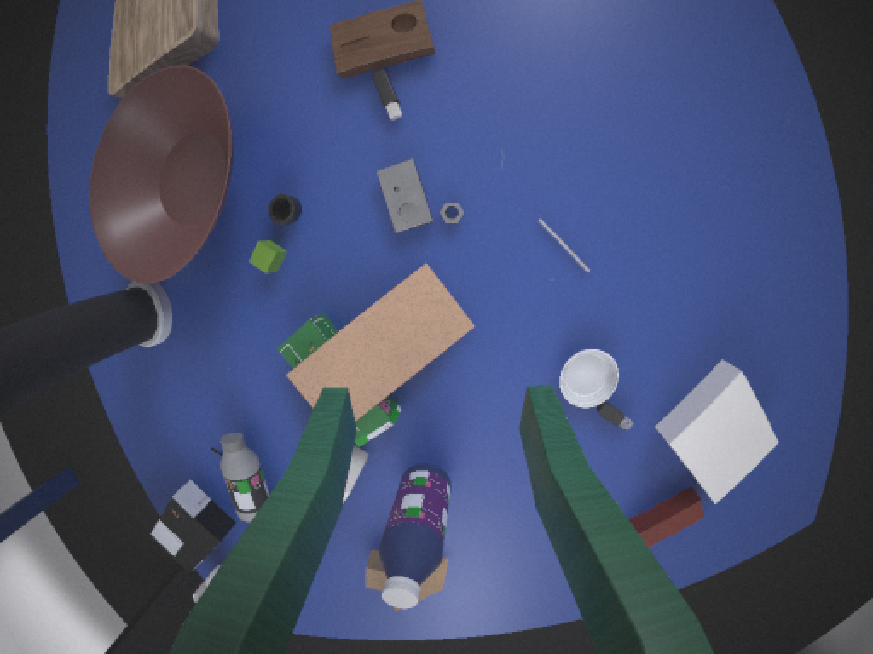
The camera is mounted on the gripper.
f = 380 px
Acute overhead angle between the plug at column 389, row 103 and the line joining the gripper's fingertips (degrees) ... 70
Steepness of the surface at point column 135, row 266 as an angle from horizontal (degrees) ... 58
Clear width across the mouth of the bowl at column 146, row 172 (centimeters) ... 23.0
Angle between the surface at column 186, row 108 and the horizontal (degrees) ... 48
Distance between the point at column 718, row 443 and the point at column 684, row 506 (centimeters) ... 10.1
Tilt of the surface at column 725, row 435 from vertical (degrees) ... 90
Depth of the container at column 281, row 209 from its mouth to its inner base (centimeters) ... 1.5
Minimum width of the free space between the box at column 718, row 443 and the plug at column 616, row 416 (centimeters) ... 3.6
